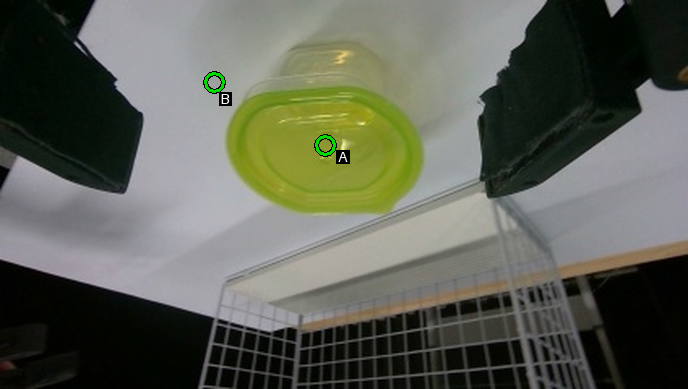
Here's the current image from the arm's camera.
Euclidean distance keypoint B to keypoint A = 3.5 inches.
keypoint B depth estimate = 8.9 inches.
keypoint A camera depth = 7.8 inches.
